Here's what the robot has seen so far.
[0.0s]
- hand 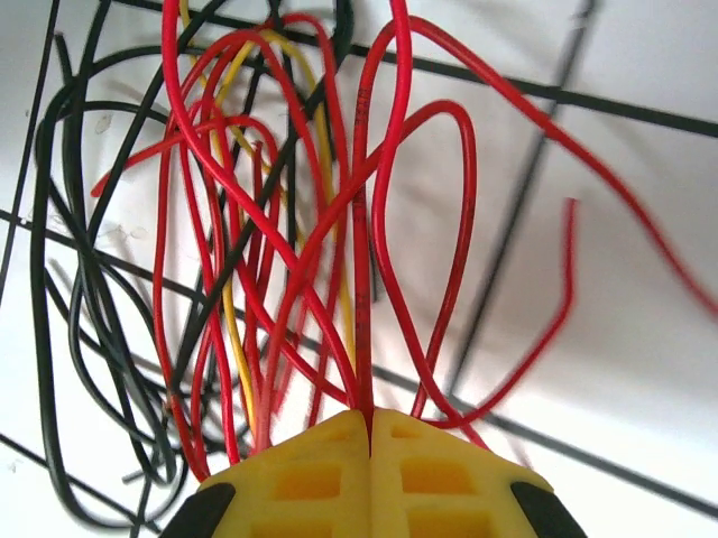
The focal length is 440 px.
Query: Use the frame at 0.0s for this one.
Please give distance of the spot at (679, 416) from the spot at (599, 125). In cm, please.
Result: 8.7 cm
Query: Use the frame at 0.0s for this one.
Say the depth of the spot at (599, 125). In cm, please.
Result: 12.7 cm
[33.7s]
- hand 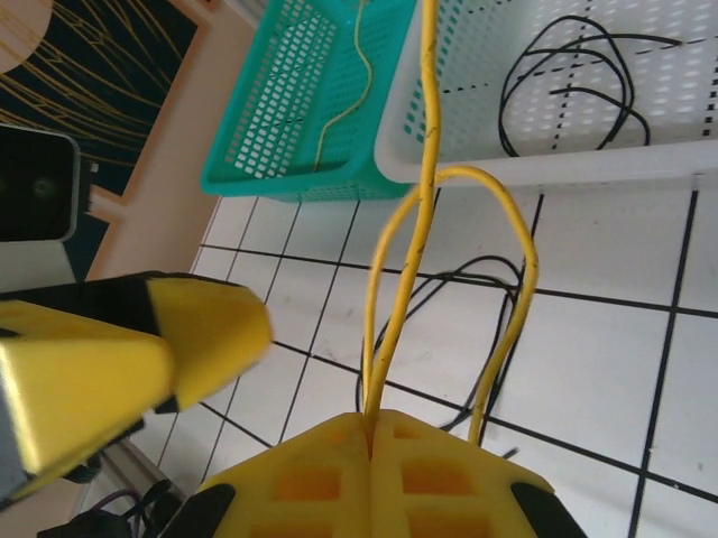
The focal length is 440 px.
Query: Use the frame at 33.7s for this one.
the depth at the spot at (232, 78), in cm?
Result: 76.5 cm
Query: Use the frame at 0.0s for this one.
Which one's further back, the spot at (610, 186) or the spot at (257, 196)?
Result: The spot at (257, 196)
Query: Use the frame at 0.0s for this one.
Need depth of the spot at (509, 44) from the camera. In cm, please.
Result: 13.2 cm
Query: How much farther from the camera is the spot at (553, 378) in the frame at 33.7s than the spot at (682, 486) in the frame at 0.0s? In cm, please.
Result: 17.7 cm
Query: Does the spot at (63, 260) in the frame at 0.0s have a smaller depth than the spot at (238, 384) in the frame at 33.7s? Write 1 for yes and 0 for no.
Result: 1
